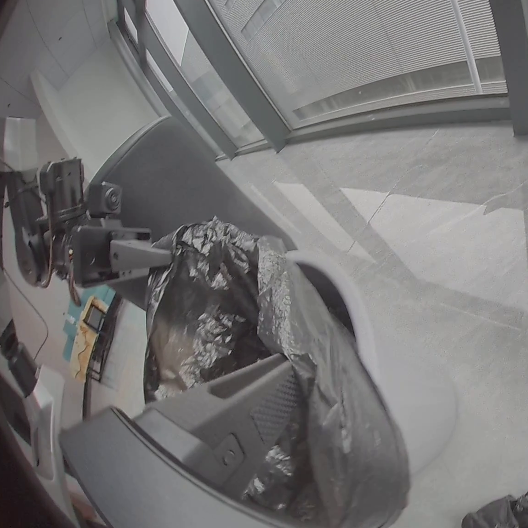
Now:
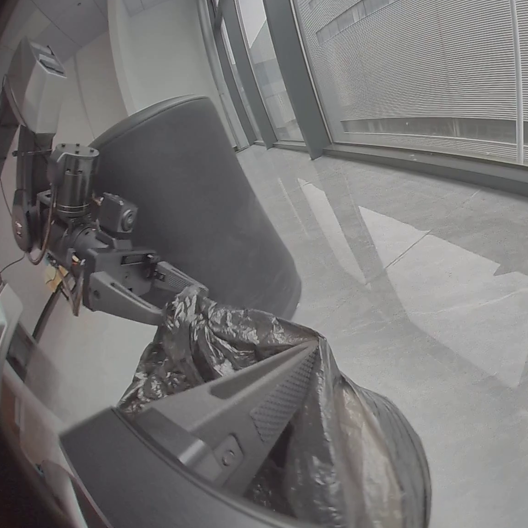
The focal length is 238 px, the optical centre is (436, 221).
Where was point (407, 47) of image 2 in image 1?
[336, 16]
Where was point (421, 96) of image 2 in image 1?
[362, 58]
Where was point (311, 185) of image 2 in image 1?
[282, 178]
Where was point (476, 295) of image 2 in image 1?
[454, 213]
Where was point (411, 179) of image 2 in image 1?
[374, 138]
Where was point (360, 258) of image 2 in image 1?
[347, 217]
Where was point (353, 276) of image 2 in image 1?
[345, 234]
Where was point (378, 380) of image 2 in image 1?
[389, 306]
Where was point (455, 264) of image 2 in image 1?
[430, 194]
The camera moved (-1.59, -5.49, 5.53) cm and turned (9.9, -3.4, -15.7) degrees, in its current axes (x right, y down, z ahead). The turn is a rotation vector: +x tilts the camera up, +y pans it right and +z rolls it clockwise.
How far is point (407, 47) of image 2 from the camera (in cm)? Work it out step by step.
Same point in image 1: (336, 16)
Lens distortion: too large to triangulate
Estimated depth ~ 70.2 cm
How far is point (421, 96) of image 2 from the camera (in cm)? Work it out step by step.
Same point in image 1: (362, 58)
Lens distortion: too large to triangulate
Estimated depth ~ 79.0 cm
